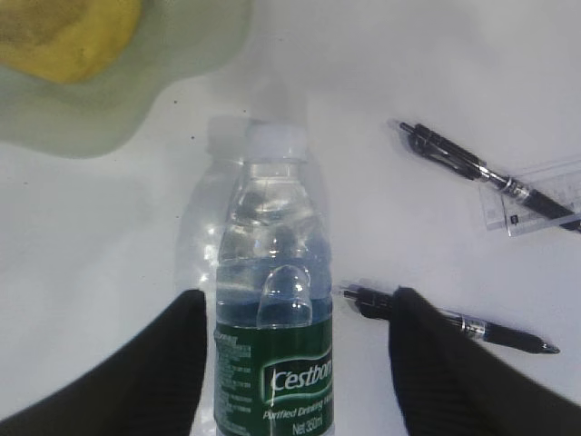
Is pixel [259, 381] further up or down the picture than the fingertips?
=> In the picture, pixel [259, 381] appears further down.
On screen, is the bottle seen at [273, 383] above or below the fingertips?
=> In the image, the bottle seen at [273, 383] is below the fingertips.
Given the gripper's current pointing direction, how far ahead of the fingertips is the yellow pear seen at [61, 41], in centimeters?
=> 9.8cm.
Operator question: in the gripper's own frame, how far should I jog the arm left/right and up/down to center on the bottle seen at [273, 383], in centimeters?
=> The alignment correction needed for the bottle seen at [273, 383] in the end effector's frame is 1.0cm left and 7.6cm down.
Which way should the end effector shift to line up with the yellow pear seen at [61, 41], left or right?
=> Left.
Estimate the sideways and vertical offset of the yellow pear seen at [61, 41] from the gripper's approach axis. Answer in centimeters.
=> It's 9.9cm left and 6.8cm up in the gripper's frame.
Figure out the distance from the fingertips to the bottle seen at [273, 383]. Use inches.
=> About 3.8in from the bottle seen at [273, 383].
